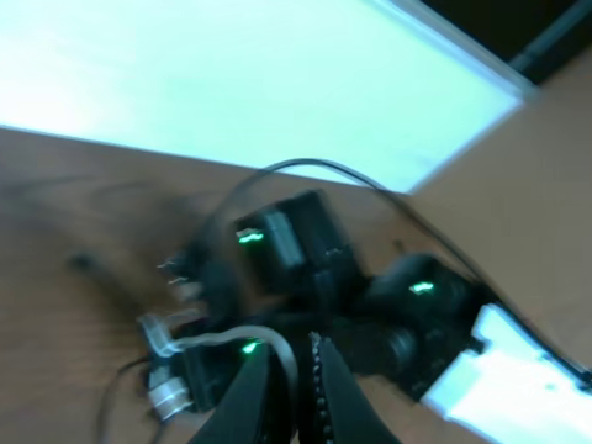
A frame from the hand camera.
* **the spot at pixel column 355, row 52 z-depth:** 60.9 cm
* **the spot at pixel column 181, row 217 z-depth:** 60.4 cm
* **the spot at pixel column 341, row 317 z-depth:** 25.5 cm
